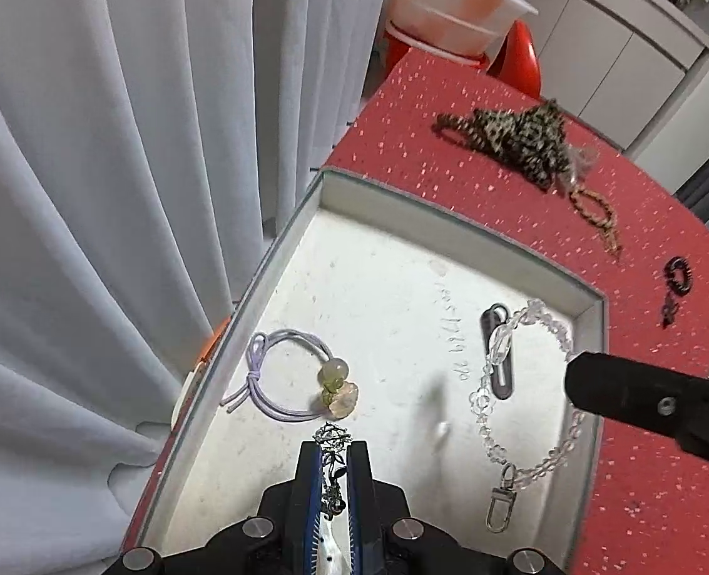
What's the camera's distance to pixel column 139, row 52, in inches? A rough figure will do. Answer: approximately 9 inches
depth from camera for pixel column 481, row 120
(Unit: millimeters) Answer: approximately 319 millimeters
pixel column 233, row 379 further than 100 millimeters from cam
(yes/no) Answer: yes
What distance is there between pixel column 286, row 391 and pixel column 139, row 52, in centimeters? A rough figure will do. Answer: approximately 29 centimeters
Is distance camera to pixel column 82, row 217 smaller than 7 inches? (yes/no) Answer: no
